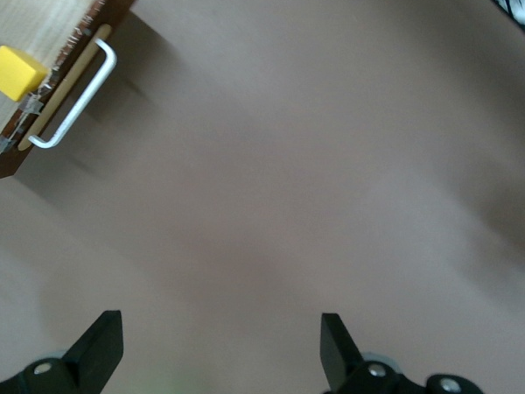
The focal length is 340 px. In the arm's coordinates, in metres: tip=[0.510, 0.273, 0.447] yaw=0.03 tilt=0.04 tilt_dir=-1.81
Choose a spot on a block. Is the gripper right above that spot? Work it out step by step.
Block: at (14, 73)
Spot straight below the gripper: (241, 191)
Gap right in the image ≈ -0.275 m
Gap up in the image ≈ 0.176 m
Image right, in the arm's axes = (cos(yaw), sin(yaw)) = (cos(0.03), sin(0.03)) = (1.000, 0.030)
Image up, in the arm's axes = (-sin(yaw), cos(yaw)) = (-0.030, 1.000)
Move = gap right × image right + gap up × image up = -0.275 × (1.000, 0.030) + 0.176 × (-0.030, 1.000) = (-0.280, 0.168) m
Target = tip + move = (0.510, 0.273) + (-0.280, 0.168) = (0.230, 0.441) m
Length of the move = √((-0.280)² + 0.168²) = 0.327 m
Lined up (within 0.02 m)? 0.327 ≥ 0.02, so no
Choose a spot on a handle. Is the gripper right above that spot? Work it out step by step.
Handle: at (74, 109)
Spot straight below the gripper: (241, 191)
Gap right in the image ≈ -0.216 m
Gap up in the image ≈ 0.134 m
Image right, in the arm's axes = (cos(yaw), sin(yaw)) = (cos(0.03), sin(0.03)) = (1.000, 0.030)
Image up, in the arm's axes = (-sin(yaw), cos(yaw)) = (-0.030, 1.000)
Move = gap right × image right + gap up × image up = -0.216 × (1.000, 0.030) + 0.134 × (-0.030, 1.000) = (-0.220, 0.128) m
Target = tip + move = (0.510, 0.273) + (-0.220, 0.128) = (0.290, 0.401) m
Length of the move = √((-0.220)² + 0.128²) = 0.255 m
Lined up (within 0.02 m)? 0.255 ≥ 0.02, so no
